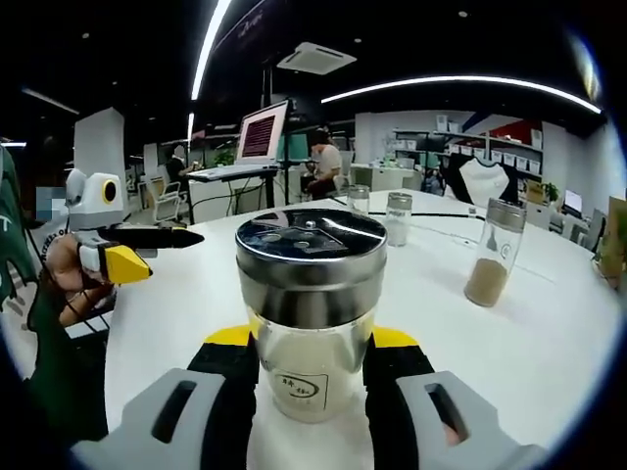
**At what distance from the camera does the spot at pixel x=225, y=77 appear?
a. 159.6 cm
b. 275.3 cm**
b

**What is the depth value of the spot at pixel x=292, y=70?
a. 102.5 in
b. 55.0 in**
a

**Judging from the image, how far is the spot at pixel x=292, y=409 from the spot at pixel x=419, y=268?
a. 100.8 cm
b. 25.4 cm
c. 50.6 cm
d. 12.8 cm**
b

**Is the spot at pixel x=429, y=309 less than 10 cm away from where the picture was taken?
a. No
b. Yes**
a

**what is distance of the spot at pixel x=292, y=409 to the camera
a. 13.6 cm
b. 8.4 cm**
b

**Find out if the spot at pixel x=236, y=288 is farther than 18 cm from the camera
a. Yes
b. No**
a

